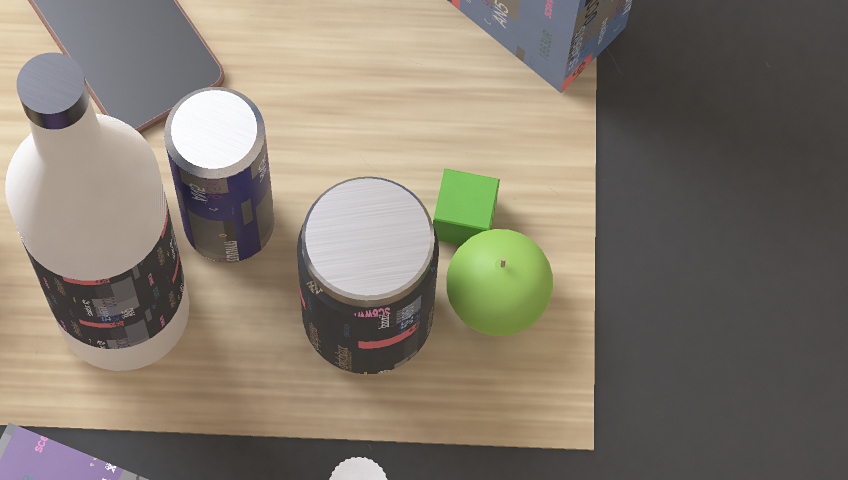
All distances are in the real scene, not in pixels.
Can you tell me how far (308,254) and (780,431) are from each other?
0.300 m

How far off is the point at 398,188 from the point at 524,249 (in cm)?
10.3

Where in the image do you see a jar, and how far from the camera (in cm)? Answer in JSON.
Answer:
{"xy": [367, 274], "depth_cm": 109.2}

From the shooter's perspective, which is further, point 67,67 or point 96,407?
point 96,407

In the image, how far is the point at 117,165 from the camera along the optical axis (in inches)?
39.58

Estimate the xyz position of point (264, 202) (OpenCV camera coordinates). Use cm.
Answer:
(-8.9, -2.1, 117.3)

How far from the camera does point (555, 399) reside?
120.2 cm

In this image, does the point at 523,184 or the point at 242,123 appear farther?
the point at 523,184

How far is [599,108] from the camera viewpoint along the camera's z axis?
1.270 metres

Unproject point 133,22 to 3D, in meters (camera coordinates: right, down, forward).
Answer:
(-0.175, -0.131, 1.271)

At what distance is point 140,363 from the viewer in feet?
3.921

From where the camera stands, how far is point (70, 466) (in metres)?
1.166

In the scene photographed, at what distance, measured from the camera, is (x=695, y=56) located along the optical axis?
1.284 m

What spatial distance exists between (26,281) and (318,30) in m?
0.232

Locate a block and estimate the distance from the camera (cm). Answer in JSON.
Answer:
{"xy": [464, 206], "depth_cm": 120.7}

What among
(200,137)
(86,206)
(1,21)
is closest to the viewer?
(86,206)

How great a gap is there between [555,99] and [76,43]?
0.289 m

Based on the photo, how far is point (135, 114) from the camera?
1250 millimetres

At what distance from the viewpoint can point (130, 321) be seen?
1128mm
